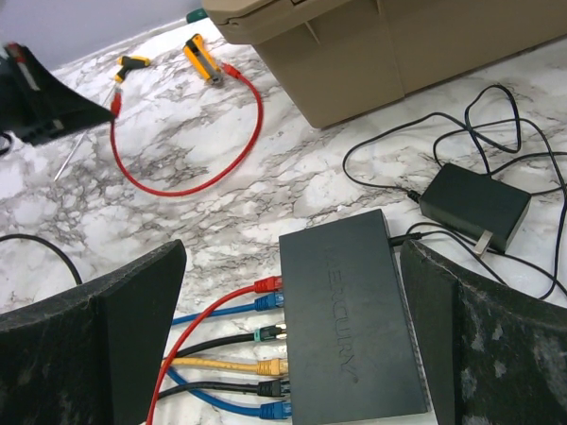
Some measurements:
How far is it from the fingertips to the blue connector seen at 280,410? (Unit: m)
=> 0.204
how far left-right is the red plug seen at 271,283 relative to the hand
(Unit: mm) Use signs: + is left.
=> 25
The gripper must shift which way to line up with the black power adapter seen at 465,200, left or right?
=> right
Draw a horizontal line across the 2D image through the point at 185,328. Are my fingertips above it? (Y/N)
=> Y
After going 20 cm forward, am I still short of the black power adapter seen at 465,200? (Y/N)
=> N
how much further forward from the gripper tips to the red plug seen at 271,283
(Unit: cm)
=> 8.2
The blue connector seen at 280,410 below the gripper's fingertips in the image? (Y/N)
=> Y
